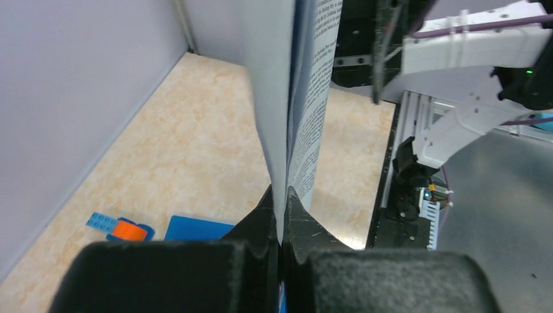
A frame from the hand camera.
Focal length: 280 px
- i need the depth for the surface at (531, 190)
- 67.1 centimeters
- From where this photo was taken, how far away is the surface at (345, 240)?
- 62.6 centimeters
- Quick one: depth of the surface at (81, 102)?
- 67.2 centimeters
